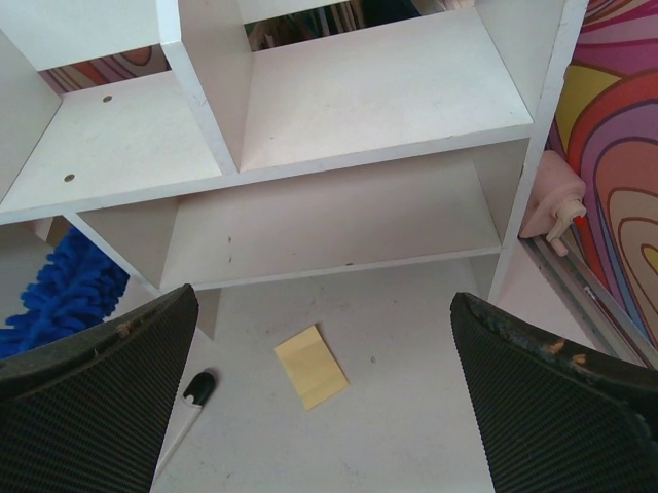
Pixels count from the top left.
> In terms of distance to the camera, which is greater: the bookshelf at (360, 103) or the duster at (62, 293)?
duster
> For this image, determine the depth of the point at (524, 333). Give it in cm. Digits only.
10.2
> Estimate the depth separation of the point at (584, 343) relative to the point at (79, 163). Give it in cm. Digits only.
9.4
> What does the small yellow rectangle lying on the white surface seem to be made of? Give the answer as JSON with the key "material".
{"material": "paper"}
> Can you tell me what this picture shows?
Two dark ribbed gripper fingers reach toward a white shelving unit and desk surface holding a yellow note, a white pen-like item with a black end, a fluffy blue duster and a pink bottle beside a colorful swirly wall.
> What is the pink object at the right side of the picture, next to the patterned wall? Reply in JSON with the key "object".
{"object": "pink bottle with a pump top"}
